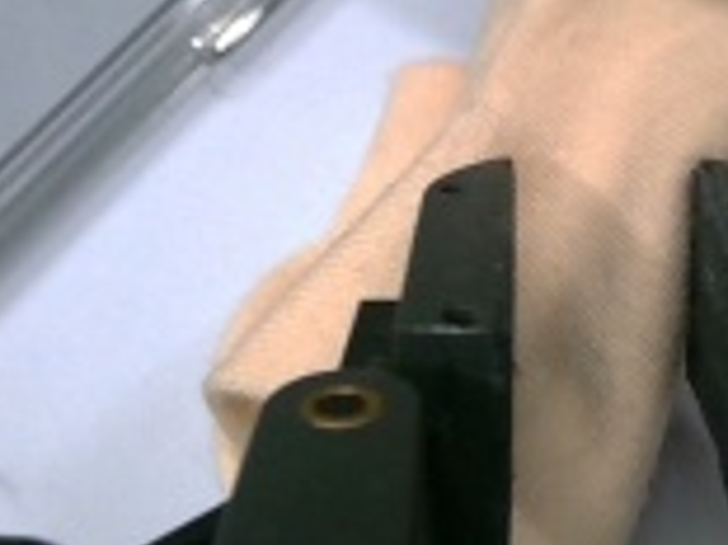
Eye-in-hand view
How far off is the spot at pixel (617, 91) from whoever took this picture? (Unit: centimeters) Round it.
10 cm
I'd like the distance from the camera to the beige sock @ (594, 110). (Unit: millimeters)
95 mm
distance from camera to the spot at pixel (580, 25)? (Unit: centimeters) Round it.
10 cm
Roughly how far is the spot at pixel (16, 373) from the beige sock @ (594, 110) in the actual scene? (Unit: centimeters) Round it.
10 cm
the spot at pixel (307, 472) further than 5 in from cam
no
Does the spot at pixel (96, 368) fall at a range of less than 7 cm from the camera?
no
